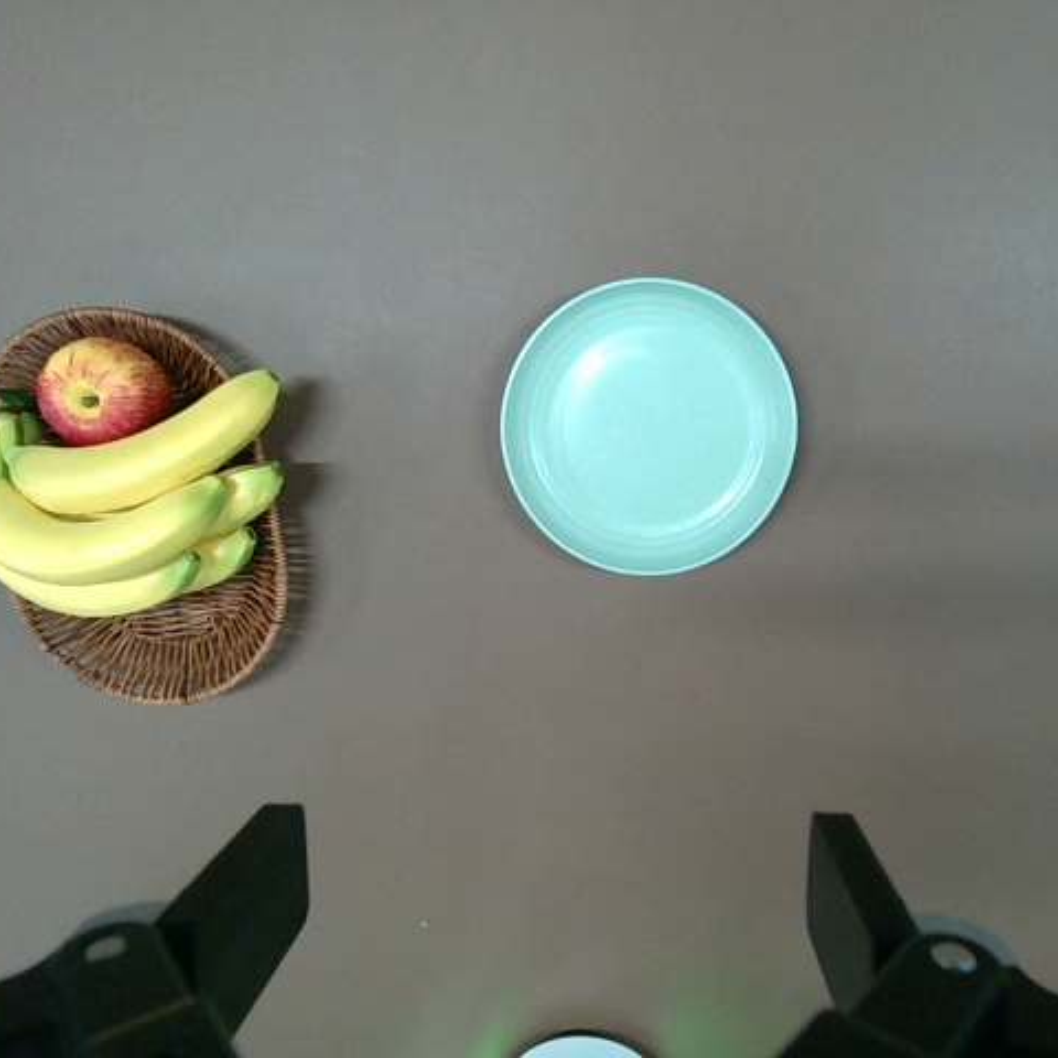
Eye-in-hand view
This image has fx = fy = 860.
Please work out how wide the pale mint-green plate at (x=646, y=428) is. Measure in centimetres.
19.9 cm
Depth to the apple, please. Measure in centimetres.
53.4 cm
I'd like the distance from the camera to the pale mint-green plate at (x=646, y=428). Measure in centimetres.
59.3 cm
